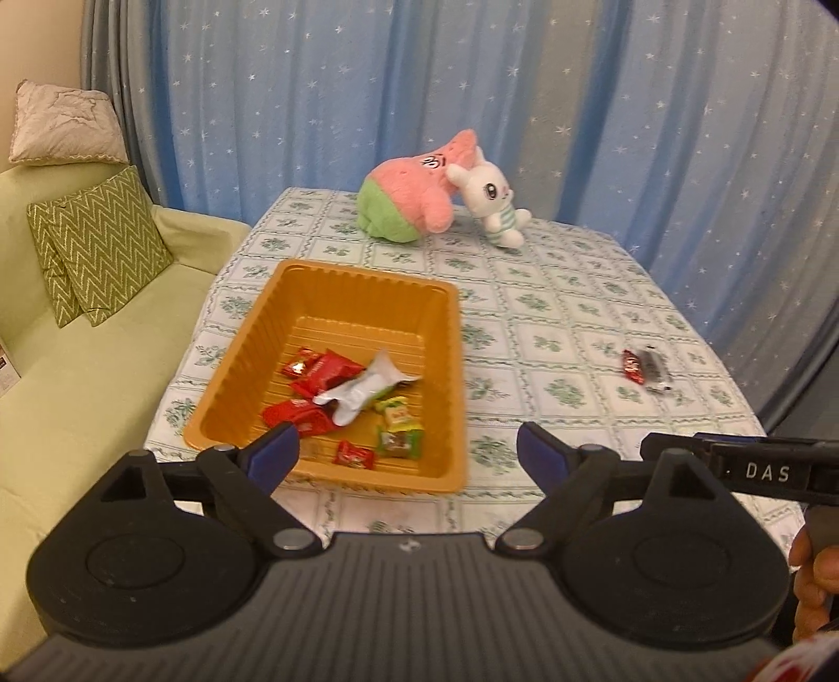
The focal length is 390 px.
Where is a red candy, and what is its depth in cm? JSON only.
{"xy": [310, 417], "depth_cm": 33.9}
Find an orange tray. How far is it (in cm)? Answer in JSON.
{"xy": [347, 311], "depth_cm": 47.4}
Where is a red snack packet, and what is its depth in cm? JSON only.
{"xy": [351, 455], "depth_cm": 31.8}
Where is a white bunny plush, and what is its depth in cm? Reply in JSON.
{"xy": [485, 188], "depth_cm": 62.7}
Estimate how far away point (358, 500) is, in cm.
30.7
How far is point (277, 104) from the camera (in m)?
0.905
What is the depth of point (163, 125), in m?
0.993
